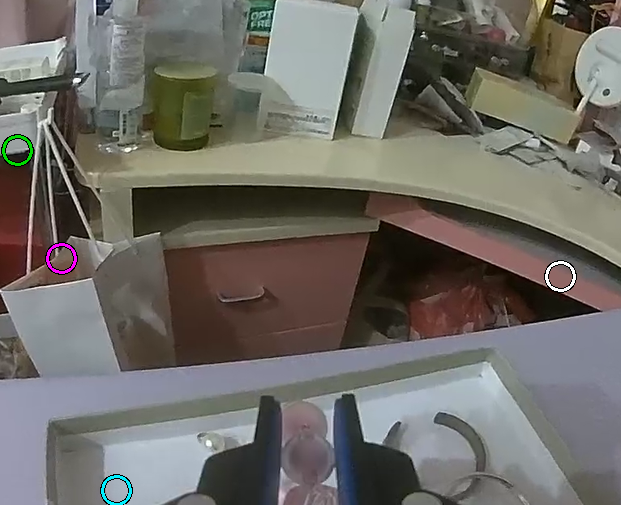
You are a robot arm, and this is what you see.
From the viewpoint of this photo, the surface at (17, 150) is 0.428 m away.
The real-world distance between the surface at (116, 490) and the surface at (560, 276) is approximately 0.621 m.
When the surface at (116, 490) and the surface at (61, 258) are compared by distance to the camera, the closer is the surface at (116, 490).
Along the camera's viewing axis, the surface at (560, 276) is 0.640 m out.
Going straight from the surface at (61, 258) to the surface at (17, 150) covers 0.139 m.
